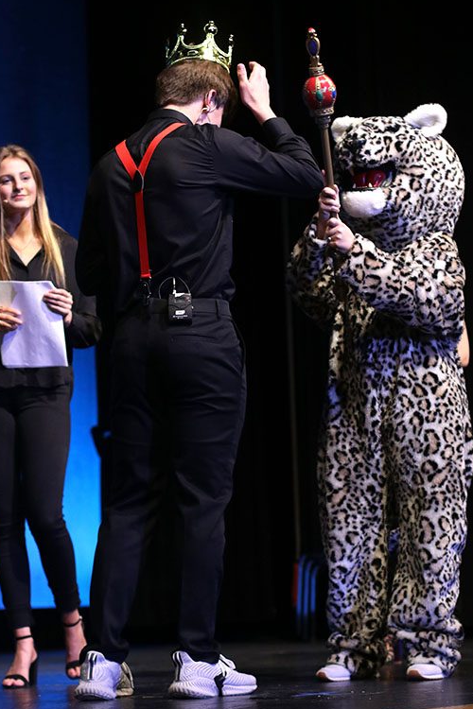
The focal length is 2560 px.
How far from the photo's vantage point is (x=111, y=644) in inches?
229

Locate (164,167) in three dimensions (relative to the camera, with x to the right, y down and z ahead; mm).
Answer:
(-165, -427, 5844)

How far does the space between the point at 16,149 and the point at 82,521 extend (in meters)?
4.12

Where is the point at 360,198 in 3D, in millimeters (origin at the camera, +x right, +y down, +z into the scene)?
(315, -396, 6476)

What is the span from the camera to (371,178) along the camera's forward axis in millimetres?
6605

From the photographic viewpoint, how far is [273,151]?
20.1 feet

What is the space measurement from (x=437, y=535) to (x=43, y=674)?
219 centimetres

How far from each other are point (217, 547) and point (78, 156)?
21.4 ft

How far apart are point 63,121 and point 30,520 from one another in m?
5.06

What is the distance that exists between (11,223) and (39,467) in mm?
912

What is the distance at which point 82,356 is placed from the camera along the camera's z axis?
11.9m

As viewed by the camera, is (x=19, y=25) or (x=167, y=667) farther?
(x=19, y=25)

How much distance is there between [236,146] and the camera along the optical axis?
19.4 ft

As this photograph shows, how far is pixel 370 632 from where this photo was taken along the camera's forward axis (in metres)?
6.30

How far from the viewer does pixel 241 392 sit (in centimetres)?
598

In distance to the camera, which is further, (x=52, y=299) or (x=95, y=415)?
(x=95, y=415)

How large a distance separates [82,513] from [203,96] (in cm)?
578

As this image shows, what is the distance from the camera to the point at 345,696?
553 cm

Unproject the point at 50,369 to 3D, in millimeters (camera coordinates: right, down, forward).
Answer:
(-536, 42, 7380)

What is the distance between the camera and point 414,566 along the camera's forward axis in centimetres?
629

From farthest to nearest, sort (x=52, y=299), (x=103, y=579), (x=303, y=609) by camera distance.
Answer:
1. (x=303, y=609)
2. (x=52, y=299)
3. (x=103, y=579)

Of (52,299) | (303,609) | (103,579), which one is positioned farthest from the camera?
(303,609)

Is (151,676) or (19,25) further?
(19,25)
